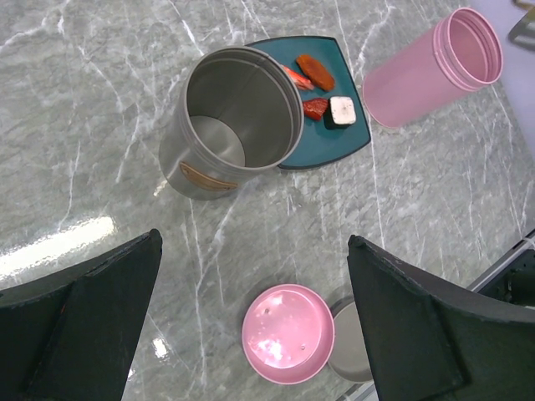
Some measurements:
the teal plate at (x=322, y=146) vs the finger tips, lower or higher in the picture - Higher.
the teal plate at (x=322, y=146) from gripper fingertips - 33.5 cm.
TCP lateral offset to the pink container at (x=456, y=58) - Right: 22.8 cm.
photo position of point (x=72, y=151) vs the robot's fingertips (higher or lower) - Higher.
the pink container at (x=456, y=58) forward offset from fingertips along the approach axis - 30.0 cm.
